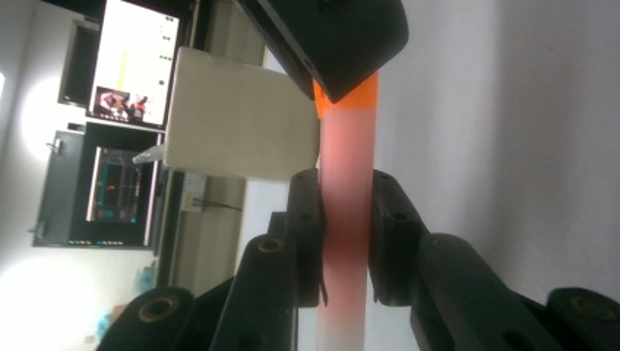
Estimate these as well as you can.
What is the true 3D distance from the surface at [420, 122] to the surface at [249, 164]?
Roughly 12 cm in a straight line.
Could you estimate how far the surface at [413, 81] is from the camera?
About 16 cm.
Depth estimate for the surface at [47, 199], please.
Close to 192 cm.
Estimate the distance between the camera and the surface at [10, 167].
About 195 cm from the camera.
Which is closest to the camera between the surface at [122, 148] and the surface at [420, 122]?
The surface at [420, 122], I think.
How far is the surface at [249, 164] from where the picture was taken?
About 22 cm.
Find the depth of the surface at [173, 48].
Roughly 185 cm from the viewpoint.
